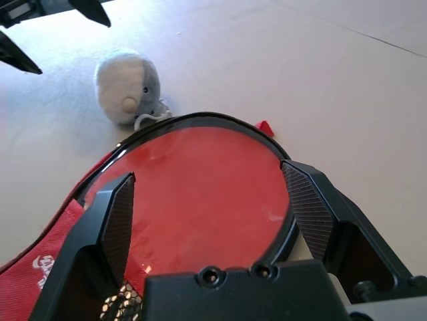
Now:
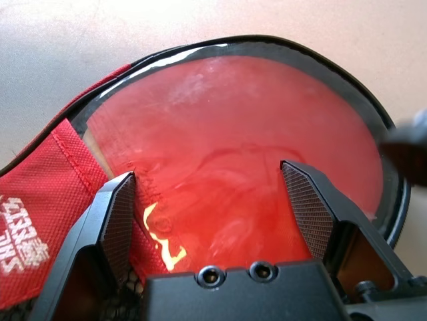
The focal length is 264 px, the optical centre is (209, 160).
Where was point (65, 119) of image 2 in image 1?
[73, 199]
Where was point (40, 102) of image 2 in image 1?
[55, 193]
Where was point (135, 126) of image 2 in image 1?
hidden
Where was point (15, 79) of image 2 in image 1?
[36, 182]
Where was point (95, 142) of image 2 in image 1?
hidden
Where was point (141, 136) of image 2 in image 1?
hidden
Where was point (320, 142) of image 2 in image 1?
[243, 175]
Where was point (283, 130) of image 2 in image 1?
[217, 173]
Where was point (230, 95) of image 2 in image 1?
[180, 159]
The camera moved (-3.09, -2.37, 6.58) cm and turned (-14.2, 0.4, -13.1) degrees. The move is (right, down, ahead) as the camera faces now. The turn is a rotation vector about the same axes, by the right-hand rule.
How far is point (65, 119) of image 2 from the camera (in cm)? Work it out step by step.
Same point in image 1: (73, 199)
Lens distortion: small
Corrected for the turn = (73, 199) rotated by (14.2, -0.4, 13.1) degrees = (72, 101)
Parallax in y = 101 - 119 = -18 px
Pixels from centre = 101 - 160 = -59 px
Depth = (focal length · move down - pixels from centre · move ahead) / parallax = (264 · (-2.37) - (-59) · 6.58) / (-18) = (-625.68 - (-388.22)) / (-18) = -237.46 / (-18) = 13.2 cm
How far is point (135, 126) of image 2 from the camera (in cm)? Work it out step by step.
Same point in image 1: hidden, so can't triangulate
Depth ≈ 13.7 cm
